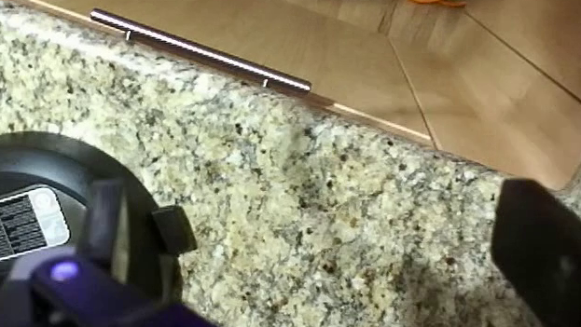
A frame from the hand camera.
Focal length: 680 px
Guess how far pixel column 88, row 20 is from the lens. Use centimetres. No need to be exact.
Roughly 60 cm.
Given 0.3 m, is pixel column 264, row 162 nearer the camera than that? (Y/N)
N
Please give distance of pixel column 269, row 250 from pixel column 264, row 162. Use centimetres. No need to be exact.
7 cm
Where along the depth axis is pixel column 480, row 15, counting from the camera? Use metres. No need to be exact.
Approximately 1.11 m.
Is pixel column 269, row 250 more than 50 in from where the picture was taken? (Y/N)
N
